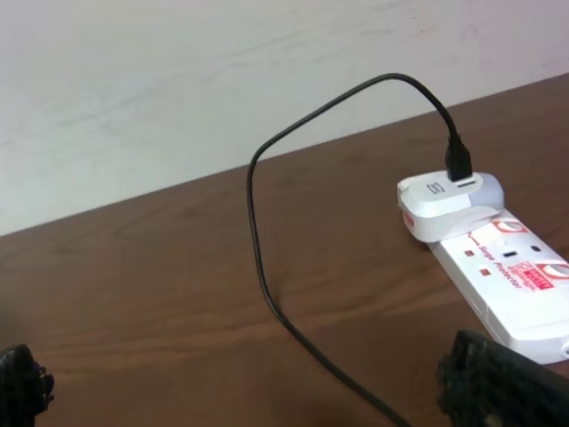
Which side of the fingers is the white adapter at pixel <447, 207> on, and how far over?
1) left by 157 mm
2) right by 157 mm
2)
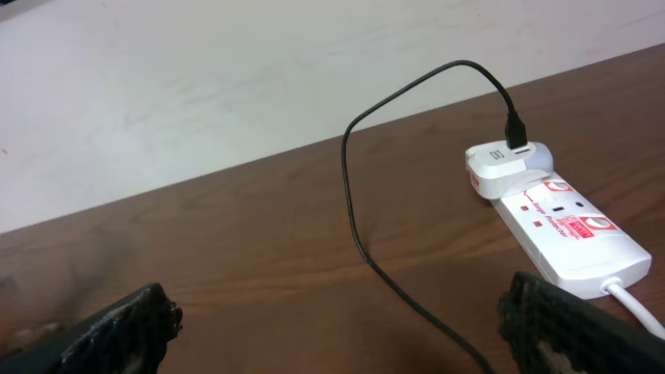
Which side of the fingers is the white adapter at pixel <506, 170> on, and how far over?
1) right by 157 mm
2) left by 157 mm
1)
